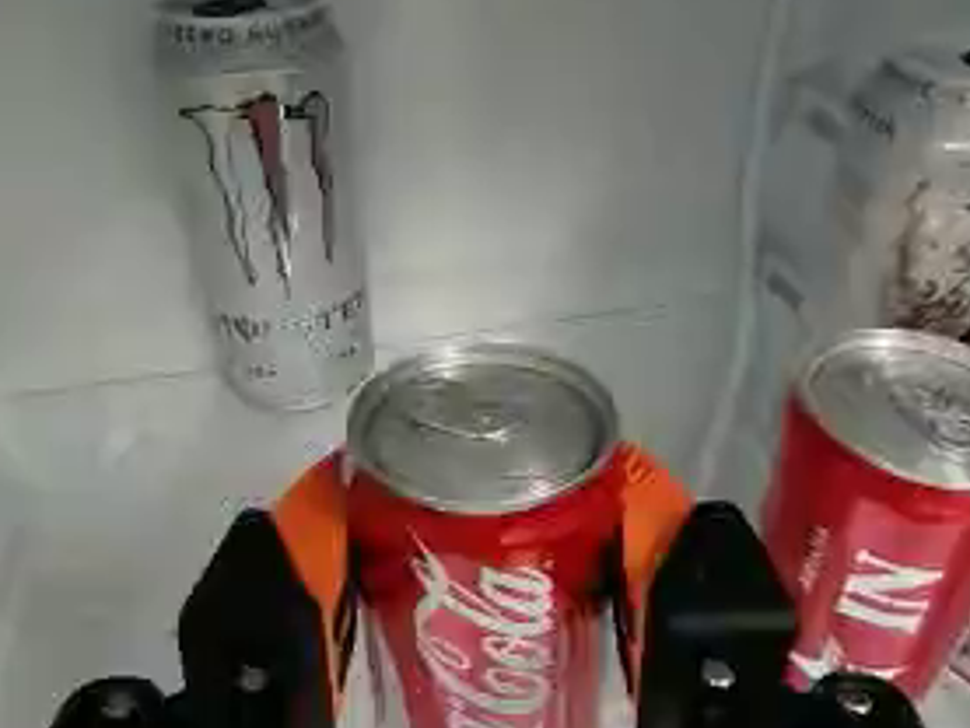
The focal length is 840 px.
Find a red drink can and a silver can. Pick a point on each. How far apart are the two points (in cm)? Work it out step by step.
Red drink can: at (470, 635), depth: about 14.5 cm
Silver can: at (253, 54), depth: about 26.3 cm
Offset in the image plane: about 15.8 cm
Depth offset = 26.3 - 14.5 = 11.8 cm
Total distance = sqrt(offset in the image plane^2 + depth offset^2) = sqrt(15.8^2 + 11.8^2) = 19.7 cm
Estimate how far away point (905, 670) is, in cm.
20.4
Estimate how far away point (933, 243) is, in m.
0.225
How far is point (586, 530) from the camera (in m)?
0.142
